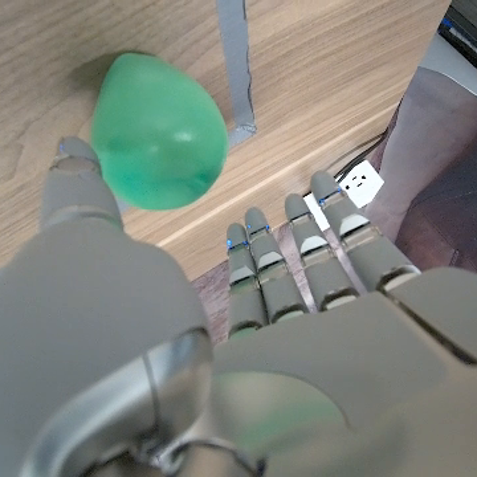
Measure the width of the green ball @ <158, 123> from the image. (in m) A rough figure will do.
approx. 0.06m
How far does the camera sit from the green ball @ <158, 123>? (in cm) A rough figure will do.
approx. 13cm
